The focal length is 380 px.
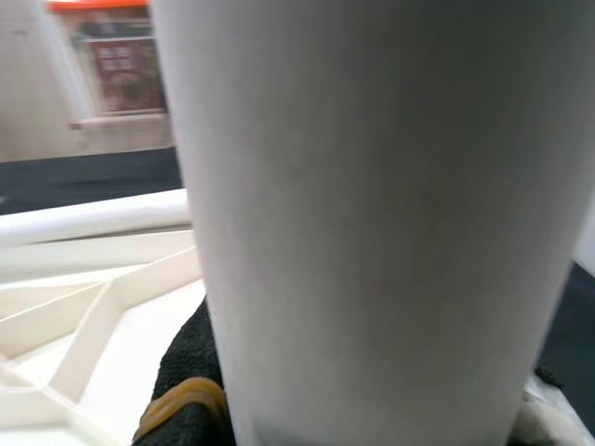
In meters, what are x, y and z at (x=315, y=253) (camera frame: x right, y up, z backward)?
(0.002, -0.004, -0.050)

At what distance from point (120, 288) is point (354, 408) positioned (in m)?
0.231

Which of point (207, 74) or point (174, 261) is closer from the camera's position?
point (207, 74)

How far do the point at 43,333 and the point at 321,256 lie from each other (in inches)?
9.87

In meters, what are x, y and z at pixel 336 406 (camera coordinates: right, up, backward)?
(0.006, -0.031, -0.062)

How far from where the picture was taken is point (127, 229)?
28.3 cm

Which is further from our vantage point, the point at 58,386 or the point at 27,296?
the point at 27,296

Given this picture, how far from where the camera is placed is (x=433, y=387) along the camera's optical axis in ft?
0.195

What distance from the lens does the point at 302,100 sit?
1.71 inches

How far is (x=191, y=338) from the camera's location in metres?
0.070

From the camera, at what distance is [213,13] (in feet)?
0.142

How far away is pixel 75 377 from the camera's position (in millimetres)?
202

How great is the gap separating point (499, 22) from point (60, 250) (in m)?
0.319

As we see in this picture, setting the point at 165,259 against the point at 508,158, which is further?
the point at 165,259

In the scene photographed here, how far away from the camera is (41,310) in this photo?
0.758 ft

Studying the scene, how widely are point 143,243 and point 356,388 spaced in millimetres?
258

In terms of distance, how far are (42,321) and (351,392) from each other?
0.795 feet

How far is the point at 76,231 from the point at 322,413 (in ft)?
0.911

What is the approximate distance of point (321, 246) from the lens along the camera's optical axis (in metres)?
0.050

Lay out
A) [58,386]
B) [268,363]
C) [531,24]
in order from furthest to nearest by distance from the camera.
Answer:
1. [58,386]
2. [268,363]
3. [531,24]

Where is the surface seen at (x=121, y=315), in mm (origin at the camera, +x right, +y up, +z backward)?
(-121, -64, -251)

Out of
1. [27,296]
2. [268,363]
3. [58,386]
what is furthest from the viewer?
[27,296]

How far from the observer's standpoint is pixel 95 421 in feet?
0.597
